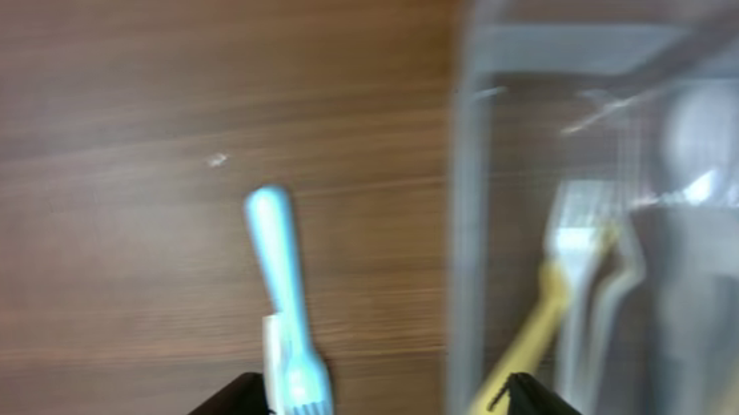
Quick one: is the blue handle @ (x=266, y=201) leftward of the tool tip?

Yes.

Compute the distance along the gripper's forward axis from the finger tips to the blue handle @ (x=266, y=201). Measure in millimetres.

176

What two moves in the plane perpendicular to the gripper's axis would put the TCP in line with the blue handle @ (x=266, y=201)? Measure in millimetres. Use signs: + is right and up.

(-75, -23)

